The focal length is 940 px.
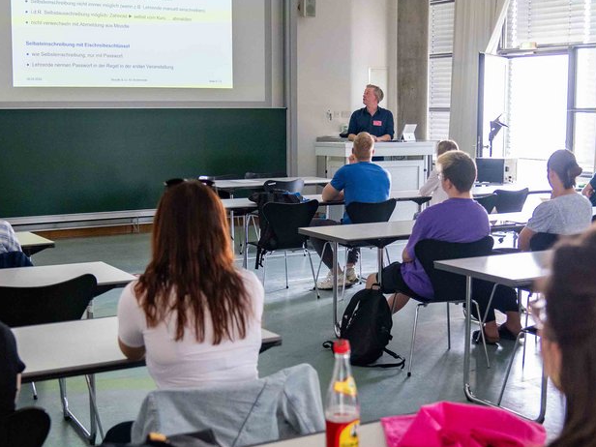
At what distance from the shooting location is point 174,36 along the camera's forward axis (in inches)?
423

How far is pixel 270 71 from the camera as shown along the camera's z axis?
37.7 ft

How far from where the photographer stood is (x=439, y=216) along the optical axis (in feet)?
16.3

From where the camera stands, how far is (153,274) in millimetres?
2594

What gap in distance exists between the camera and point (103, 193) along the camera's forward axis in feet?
34.9

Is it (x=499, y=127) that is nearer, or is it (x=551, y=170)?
(x=551, y=170)

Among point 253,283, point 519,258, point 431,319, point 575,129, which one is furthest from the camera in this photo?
point 575,129

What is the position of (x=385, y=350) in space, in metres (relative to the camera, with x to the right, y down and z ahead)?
(0.51, 0.74, 5.39)

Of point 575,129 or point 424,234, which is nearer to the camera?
point 424,234

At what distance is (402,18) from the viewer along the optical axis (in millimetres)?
11398

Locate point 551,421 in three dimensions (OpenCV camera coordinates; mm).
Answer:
(1179, 920, 4220)

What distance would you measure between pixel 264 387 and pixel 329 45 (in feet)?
32.5

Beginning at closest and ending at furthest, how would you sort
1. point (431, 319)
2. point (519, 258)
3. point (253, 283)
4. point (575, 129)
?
point (253, 283) → point (519, 258) → point (431, 319) → point (575, 129)

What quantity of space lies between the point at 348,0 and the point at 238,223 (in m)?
3.42

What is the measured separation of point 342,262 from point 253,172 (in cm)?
390

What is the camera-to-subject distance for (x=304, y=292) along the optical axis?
23.5ft

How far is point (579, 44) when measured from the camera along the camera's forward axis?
10.0 meters

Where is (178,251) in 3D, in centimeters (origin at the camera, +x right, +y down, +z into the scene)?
(-32, 8, 257)

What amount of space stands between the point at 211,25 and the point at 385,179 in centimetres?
471

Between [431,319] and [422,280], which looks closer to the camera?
[422,280]

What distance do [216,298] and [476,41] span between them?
919cm

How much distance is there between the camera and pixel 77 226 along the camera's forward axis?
10.6m

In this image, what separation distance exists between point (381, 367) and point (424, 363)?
0.89ft
